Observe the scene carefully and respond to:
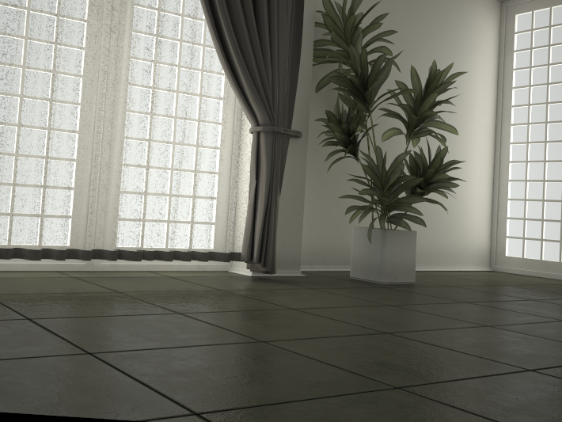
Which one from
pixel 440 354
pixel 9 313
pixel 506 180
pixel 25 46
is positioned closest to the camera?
pixel 440 354

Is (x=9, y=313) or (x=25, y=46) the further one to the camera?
(x=25, y=46)

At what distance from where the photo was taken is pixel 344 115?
4950 millimetres

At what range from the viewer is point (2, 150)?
11.5 ft

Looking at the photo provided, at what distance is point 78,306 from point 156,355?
0.90 metres

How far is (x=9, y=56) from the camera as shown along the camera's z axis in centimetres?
350

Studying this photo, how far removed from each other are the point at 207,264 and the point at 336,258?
1.19 m

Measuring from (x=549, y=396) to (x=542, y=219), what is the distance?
4503 millimetres

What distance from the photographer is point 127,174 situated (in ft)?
13.2

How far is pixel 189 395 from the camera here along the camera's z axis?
1.67m

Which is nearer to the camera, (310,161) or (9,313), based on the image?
(9,313)

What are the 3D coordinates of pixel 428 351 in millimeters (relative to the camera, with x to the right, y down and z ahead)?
(501, 475, 2448)

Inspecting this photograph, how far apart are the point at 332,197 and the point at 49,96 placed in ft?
8.01

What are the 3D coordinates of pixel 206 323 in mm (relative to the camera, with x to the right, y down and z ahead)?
(-284, 425, 2673)

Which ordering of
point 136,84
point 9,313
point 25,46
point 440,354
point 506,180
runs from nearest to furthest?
1. point 440,354
2. point 9,313
3. point 25,46
4. point 136,84
5. point 506,180

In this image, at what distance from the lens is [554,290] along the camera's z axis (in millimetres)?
4982

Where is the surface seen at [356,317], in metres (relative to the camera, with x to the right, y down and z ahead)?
(0.33, 0.46, 3.11)

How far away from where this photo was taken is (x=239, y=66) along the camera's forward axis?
4.11m

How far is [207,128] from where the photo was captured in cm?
432

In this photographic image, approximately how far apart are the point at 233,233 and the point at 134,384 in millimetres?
2752

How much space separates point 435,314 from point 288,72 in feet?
6.25

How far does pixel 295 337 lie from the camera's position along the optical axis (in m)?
2.52
